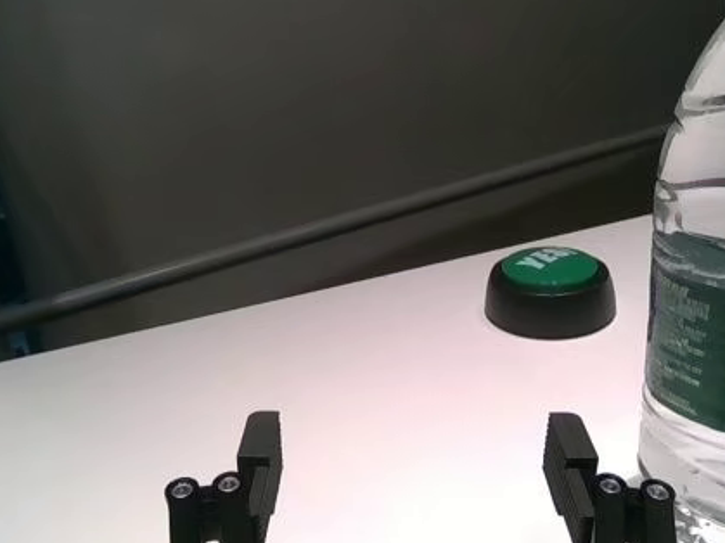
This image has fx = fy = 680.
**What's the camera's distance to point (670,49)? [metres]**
1.020 m

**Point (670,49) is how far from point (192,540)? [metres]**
1.091 m

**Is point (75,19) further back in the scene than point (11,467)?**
yes

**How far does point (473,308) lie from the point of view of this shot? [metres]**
0.480 m

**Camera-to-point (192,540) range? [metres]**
0.139 m

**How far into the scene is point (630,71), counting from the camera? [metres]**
1.008 m

